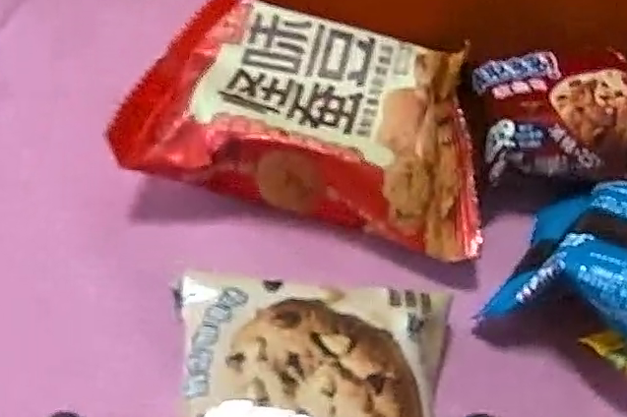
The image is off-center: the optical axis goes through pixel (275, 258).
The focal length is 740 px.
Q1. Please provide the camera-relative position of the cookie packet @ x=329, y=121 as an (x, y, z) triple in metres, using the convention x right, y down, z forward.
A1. 0.011, -0.036, 0.199

